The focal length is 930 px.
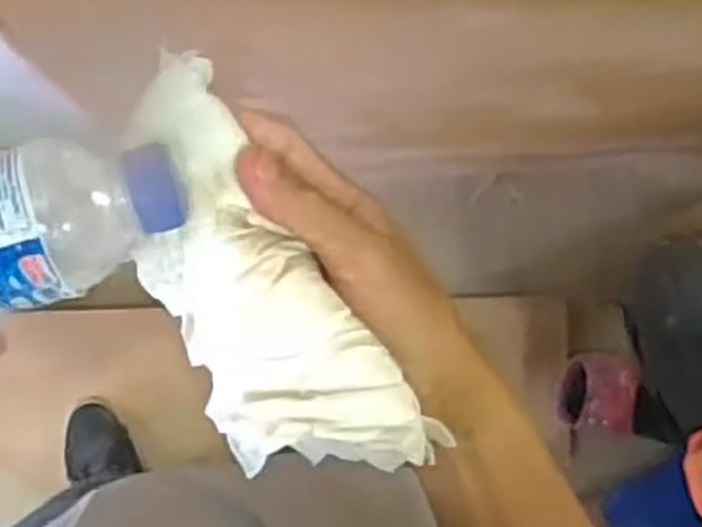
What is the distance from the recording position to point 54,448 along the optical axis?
1.23m

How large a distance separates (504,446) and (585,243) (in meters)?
1.00

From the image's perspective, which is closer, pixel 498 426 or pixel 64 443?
pixel 498 426

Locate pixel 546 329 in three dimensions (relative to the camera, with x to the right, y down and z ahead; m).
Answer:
(0.279, 0.094, 1.348)

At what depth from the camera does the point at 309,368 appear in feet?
1.13

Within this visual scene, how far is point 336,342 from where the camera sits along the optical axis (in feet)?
1.13

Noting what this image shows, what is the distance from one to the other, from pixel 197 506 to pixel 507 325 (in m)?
0.91

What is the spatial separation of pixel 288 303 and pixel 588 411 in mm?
1074

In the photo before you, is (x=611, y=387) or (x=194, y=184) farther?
(x=611, y=387)

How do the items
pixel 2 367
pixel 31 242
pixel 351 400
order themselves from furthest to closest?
pixel 2 367 → pixel 351 400 → pixel 31 242

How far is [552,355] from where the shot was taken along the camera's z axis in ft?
4.44

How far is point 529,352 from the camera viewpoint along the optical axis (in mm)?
1349

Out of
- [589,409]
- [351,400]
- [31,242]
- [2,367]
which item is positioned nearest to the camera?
[31,242]

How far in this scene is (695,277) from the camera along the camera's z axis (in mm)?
931

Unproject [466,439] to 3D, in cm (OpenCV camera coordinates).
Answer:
(4.6, 7.0, 37.4)

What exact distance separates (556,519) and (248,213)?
0.556 ft

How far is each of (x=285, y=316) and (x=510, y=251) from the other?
41.64 inches

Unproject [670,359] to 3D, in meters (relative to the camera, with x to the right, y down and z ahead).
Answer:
(0.330, 0.099, 0.979)

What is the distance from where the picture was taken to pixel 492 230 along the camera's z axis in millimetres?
1371

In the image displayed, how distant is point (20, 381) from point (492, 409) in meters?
0.98

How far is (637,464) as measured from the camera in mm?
1311

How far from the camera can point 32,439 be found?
1224mm

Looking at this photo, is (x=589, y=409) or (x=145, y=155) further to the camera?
(x=589, y=409)
